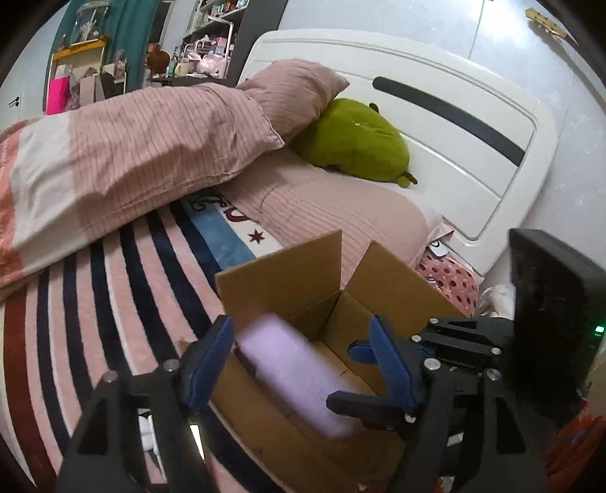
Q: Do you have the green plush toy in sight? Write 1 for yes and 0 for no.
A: 1
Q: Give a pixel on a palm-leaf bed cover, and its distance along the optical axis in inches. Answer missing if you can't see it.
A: missing
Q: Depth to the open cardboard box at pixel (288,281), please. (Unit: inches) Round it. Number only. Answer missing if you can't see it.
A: 8
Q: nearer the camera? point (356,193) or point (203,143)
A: point (203,143)
